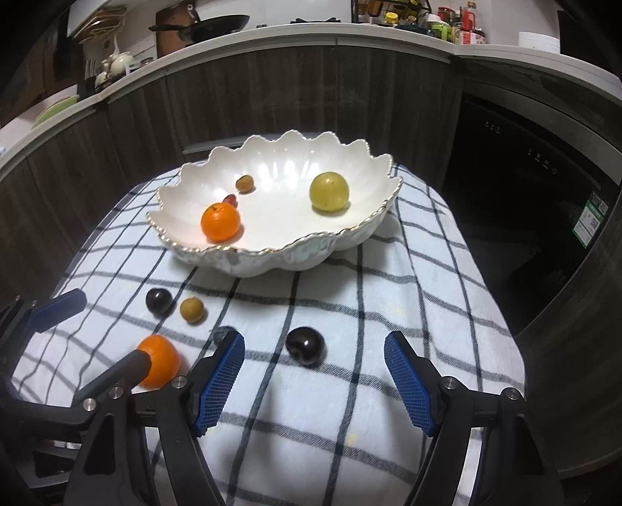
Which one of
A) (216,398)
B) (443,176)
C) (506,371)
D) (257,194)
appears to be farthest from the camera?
(443,176)

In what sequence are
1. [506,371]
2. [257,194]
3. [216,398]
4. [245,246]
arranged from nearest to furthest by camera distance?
1. [216,398]
2. [506,371]
3. [245,246]
4. [257,194]

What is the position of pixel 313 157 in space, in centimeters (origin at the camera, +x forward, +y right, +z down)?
(33.8, 0.0, -16.9)

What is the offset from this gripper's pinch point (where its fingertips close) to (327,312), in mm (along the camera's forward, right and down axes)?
(67, 10, 0)

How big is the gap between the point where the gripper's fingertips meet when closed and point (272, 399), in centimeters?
6.5

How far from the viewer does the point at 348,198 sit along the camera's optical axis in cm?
29.2

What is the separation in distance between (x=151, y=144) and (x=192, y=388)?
104.5cm

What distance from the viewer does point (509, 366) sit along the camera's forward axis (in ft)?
0.450

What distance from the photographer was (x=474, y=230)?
58.1cm

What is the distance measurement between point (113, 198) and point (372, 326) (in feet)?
3.841

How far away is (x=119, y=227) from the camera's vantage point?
30.2cm

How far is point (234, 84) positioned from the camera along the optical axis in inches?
22.63

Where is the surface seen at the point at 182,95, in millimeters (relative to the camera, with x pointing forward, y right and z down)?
(583, -460, -605)

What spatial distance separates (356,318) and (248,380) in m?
0.098

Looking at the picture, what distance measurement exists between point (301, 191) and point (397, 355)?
0.274m

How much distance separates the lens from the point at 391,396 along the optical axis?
142 millimetres

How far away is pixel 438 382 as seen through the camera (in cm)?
7.3

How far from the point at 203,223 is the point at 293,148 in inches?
7.64

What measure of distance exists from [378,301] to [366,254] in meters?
0.059

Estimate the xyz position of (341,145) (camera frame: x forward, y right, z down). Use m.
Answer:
(0.317, 0.040, -0.179)

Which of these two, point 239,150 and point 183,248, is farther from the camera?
point 239,150

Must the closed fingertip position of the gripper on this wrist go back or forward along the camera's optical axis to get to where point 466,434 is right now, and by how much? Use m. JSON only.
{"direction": "back", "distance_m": 0.082}

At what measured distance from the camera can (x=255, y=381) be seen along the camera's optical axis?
0.158 metres

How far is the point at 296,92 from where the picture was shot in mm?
602

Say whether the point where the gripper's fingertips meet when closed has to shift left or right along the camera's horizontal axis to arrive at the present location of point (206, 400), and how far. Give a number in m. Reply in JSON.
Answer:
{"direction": "left", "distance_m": 0.039}

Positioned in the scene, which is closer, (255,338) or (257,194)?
(255,338)
